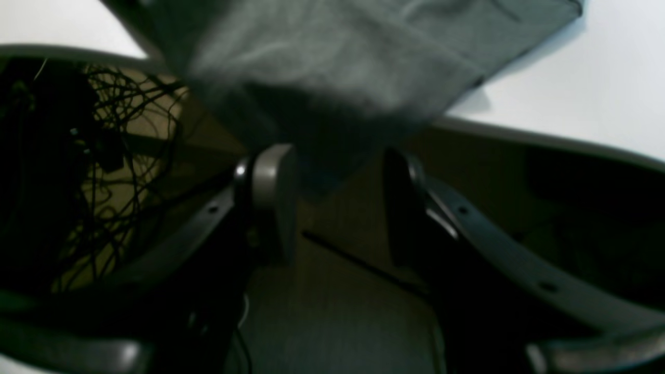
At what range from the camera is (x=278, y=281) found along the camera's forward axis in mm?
776

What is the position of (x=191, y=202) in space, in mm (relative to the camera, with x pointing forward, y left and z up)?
(828, 411, -44)

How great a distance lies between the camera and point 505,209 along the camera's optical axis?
859 mm

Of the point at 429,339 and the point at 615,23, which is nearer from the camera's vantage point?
the point at 615,23

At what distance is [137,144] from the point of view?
2.851ft

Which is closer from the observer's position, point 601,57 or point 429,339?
point 601,57

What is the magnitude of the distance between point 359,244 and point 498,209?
43.2 centimetres

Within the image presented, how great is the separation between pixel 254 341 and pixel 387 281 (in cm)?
38.8

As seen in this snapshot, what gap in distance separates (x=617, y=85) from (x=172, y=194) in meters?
0.923

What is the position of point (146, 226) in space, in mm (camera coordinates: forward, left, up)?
(779, 513, -108)

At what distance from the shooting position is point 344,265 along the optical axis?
820mm

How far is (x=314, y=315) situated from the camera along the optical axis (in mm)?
759

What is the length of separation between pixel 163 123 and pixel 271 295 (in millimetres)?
642

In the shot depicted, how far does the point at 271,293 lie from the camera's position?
0.764m

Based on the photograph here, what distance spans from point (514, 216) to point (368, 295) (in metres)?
0.499

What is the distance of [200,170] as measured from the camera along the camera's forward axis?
87.3cm

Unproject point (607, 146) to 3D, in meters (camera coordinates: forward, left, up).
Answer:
(0.133, -0.130, 0.019)

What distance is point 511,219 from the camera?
848 mm

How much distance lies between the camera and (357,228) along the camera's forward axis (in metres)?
0.867

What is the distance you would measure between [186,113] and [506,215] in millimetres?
1062
